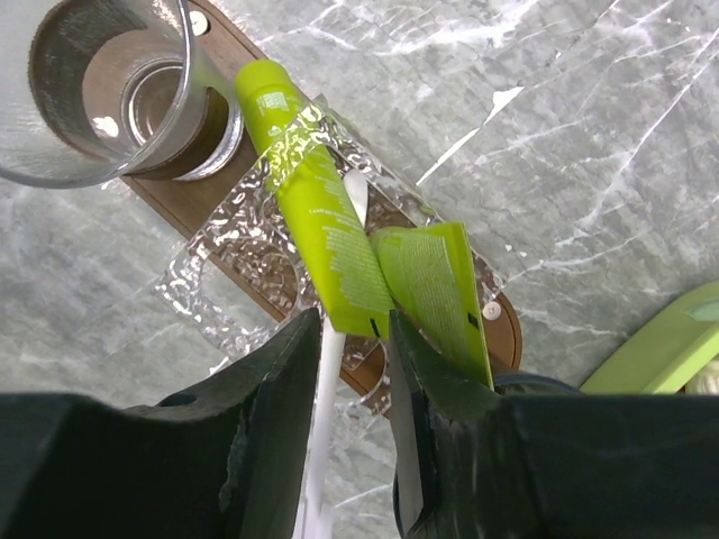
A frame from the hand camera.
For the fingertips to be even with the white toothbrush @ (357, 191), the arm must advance 46 mm.
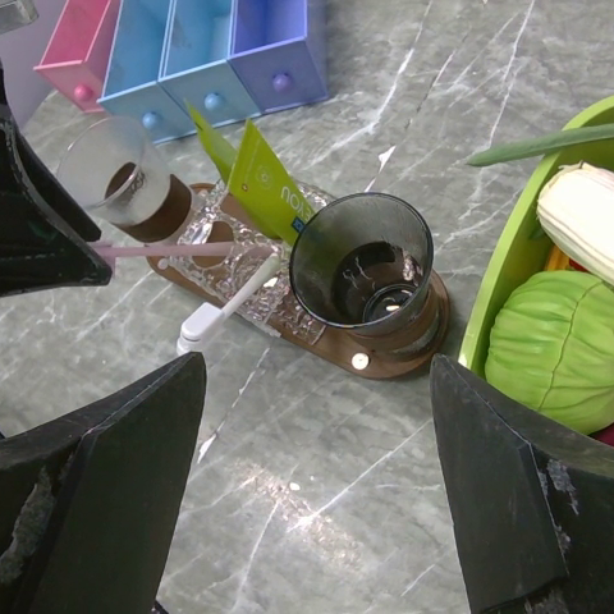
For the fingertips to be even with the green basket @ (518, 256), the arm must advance 151 mm.
